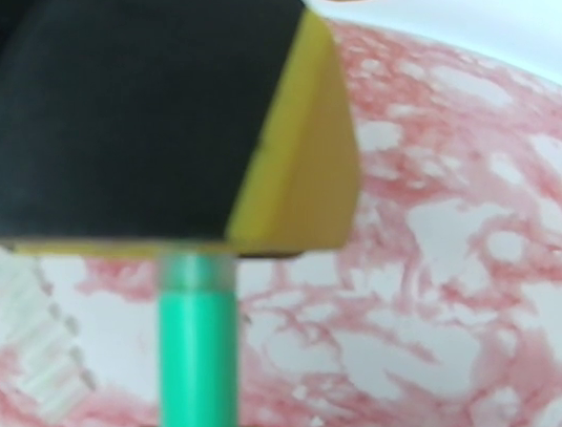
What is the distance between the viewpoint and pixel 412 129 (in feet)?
1.102

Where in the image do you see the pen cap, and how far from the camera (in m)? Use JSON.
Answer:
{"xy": [196, 270], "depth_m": 0.070}

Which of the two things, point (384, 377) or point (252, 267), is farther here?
point (252, 267)

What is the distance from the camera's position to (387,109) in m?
0.352

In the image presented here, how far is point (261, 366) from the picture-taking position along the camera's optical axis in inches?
9.13

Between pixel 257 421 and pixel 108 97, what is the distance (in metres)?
0.210

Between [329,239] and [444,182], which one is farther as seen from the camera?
[444,182]

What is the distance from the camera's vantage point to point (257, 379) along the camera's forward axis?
228mm

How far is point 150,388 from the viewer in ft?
0.741

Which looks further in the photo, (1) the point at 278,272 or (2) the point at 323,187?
(1) the point at 278,272

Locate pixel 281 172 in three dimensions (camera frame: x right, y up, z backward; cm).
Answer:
(0.0, 0.5, -5.1)

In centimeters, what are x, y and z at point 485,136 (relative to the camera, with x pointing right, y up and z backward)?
(17.2, 6.4, -32.7)

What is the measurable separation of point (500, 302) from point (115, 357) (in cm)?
24.0

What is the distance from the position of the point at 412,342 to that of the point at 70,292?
221mm

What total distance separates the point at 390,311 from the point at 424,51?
11.14 inches

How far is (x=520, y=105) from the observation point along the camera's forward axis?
350mm

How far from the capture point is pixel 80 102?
41mm

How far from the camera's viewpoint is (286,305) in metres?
0.254
